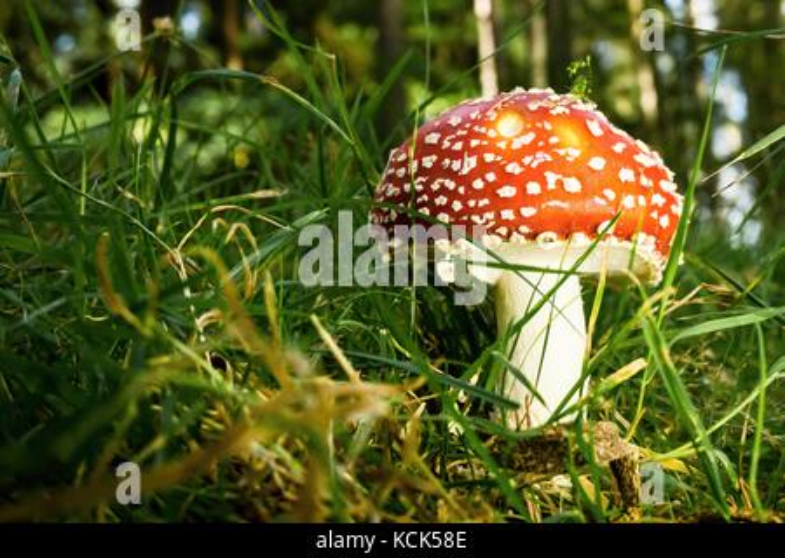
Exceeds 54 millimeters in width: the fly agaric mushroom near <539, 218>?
Yep.
